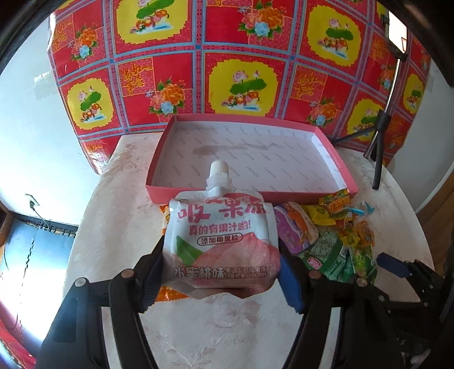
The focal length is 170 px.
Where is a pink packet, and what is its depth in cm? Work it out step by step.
Pixel: (221, 238)
Edge pixels: (165, 234), (275, 222)
Size in the image = √((275 − 165)² + (234 − 222)²) = 111 px
Physical size ≈ 7.0 cm
Distance from the camera = focal length × physical size ÷ size in the image = 170 × 7.0 ÷ 111 = 10.7 cm
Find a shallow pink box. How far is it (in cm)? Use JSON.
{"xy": [286, 160], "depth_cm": 26.3}
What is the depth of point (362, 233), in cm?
16.4
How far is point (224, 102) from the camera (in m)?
0.270
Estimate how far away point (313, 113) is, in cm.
27.3
